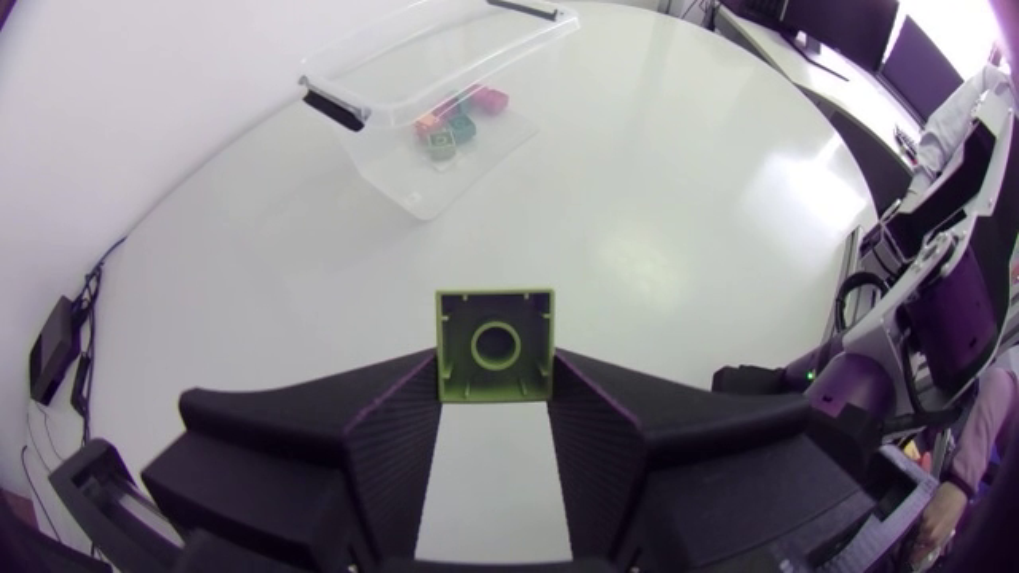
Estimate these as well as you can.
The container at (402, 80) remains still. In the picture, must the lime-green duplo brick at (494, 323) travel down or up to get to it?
Up.
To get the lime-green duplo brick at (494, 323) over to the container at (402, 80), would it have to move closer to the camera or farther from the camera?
Farther.
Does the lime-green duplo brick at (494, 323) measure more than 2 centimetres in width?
Yes.
